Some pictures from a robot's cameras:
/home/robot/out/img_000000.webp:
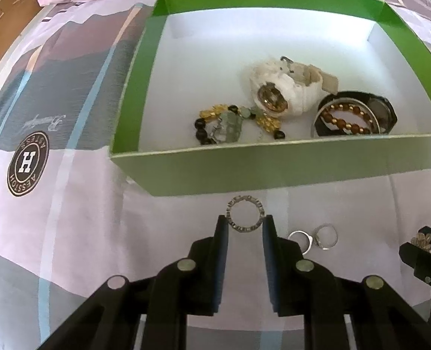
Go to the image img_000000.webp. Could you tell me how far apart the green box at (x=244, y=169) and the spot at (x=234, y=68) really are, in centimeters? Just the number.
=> 14.1
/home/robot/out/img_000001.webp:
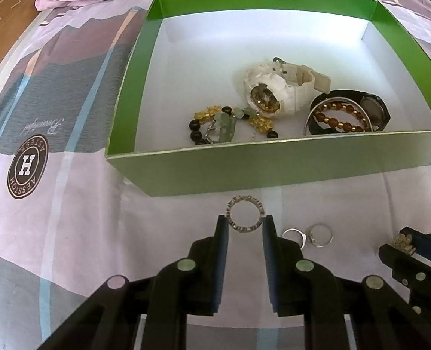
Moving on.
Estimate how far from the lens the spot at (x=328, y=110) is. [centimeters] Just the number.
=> 19.5
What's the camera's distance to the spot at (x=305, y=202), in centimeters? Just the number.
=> 16.9
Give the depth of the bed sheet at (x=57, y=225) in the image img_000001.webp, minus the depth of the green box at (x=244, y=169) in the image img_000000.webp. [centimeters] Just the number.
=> 4.7
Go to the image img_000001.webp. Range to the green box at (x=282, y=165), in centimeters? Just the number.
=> 13.9
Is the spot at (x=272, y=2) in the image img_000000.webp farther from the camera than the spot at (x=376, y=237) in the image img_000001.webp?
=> Yes.
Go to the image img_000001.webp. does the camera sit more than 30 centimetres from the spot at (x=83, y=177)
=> No.
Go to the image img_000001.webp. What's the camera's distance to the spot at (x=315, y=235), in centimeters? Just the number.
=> 15.8
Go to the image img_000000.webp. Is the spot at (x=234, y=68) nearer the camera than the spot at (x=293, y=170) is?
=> No.
